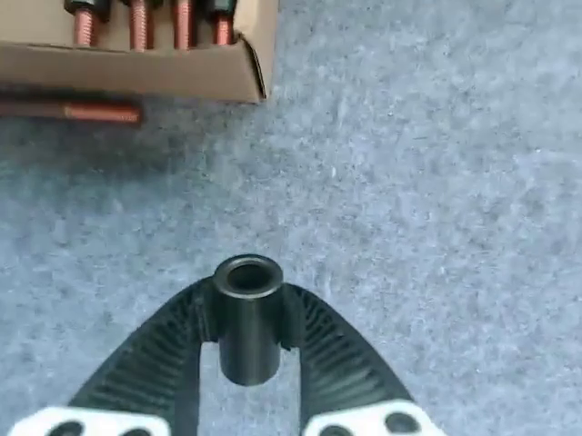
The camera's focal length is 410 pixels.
| viewer distance to the black sleeve seen at [247, 309] (millimetres) | 110 |
| pixel [479, 379] camera range (millimetres) | 180 |
| closer to camera (pixel [420, 292] vs pixel [379, 385]) | pixel [379, 385] |
| sensor-to-pixel [461, 236] distance (millimetres) | 180 |
| depth reading for pixel [457, 14] (millimetres) | 181 |
| nearer to lens (pixel [310, 396] / pixel [204, 190]) | pixel [310, 396] |
| direct distance pixel [479, 379]–the black sleeve seen at [247, 309] (millimetres) | 127 |
| direct distance pixel [310, 396]–pixel [461, 236] (millimetres) | 123 |
